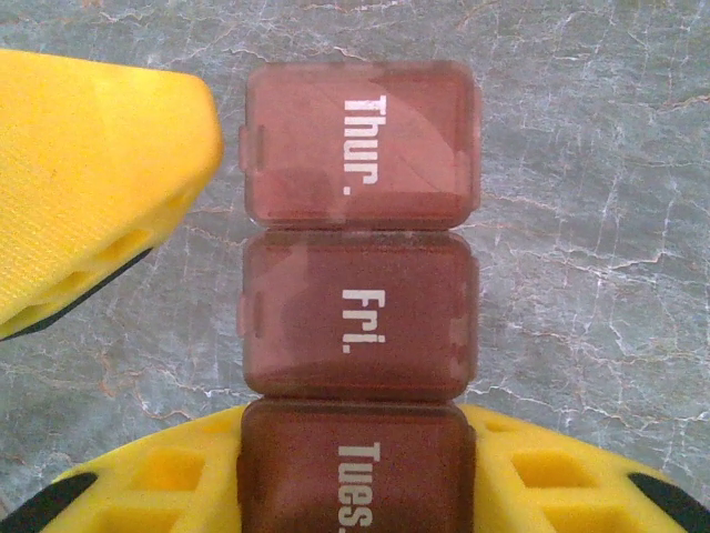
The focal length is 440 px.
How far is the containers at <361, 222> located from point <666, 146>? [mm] 161 millimetres
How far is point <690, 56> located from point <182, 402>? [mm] 275 millimetres
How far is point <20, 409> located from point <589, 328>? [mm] 306 millimetres
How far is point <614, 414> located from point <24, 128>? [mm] 193 millimetres
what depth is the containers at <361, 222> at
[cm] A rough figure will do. 7 centimetres
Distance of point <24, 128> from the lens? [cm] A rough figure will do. 7 centimetres
